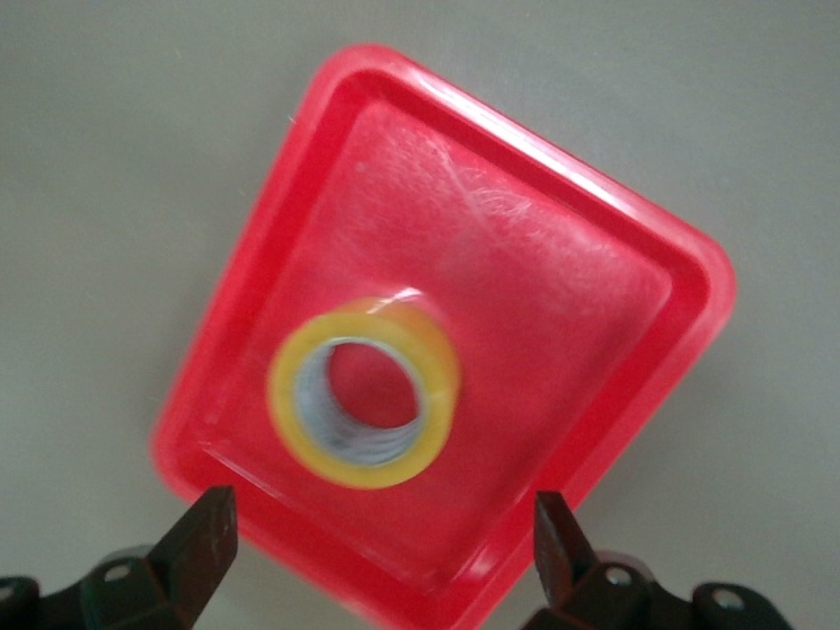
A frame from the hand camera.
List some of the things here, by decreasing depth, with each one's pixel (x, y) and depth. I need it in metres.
yellow tape roll: [305, 414], 0.318 m
red plastic tray: [571, 303], 0.317 m

